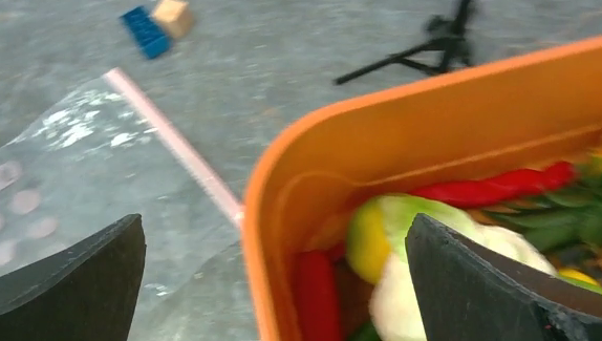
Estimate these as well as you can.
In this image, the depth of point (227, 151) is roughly 45.7 centimetres.
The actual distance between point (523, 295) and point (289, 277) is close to 26.6 centimetres.
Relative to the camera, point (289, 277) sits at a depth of 33.8 centimetres.
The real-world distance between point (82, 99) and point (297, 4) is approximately 27.1 centimetres.
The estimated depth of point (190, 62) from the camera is 51.1 centimetres.
